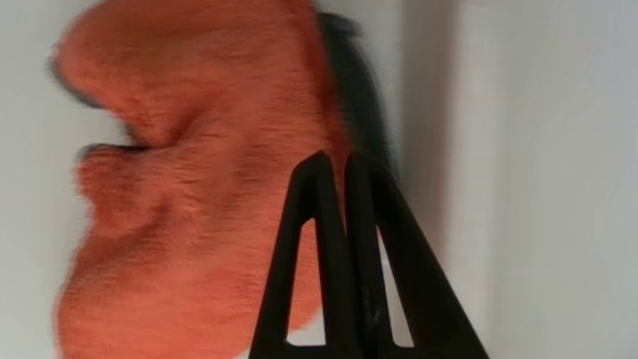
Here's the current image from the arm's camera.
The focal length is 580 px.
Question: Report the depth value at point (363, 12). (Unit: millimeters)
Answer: About 220 millimeters from the camera.

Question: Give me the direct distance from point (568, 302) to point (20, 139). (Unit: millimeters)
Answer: Best guess: 260 millimeters.

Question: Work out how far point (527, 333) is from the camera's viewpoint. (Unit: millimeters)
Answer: Around 281 millimeters.

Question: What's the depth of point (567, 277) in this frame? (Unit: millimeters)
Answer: Looks like 286 millimeters.

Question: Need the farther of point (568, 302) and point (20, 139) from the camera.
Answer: I'd go with point (568, 302).

